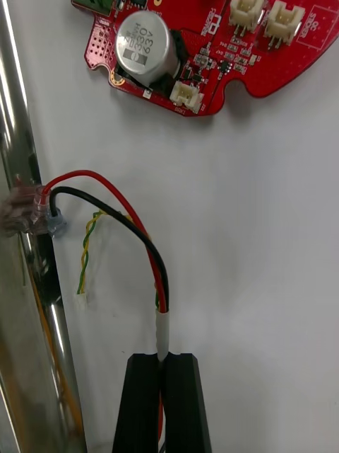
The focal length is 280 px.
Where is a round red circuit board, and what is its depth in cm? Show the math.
Pixel: (212, 49)
Opposite edges: (85, 58), (318, 58)
Apparent size = 318 - 85 = 233 px
Physical size ~ 7.3 cm
Distance from the camera = focal length * physical size / apparent size = 280 * 7.3 / 233 = 8.8 cm
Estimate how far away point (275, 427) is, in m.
0.130
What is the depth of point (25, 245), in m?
0.115
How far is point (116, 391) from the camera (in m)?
0.139
